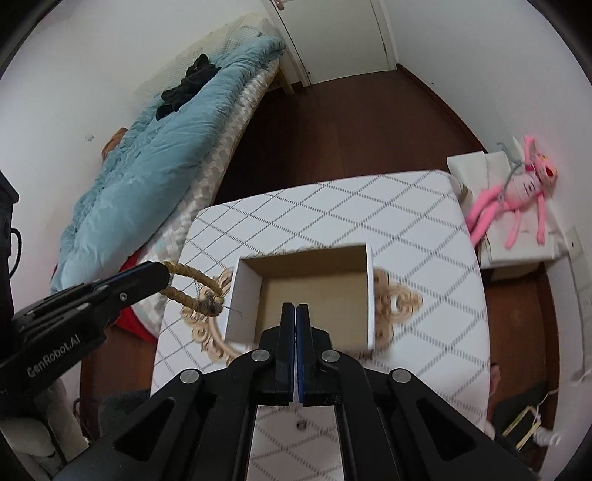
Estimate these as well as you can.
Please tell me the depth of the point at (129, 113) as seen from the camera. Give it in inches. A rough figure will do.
63 in
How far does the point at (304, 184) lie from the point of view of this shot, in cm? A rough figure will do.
107 cm
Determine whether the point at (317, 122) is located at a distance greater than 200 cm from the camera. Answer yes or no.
no
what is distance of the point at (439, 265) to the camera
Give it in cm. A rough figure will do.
27 cm
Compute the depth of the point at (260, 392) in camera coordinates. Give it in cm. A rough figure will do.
7 cm
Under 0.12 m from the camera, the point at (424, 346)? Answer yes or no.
no
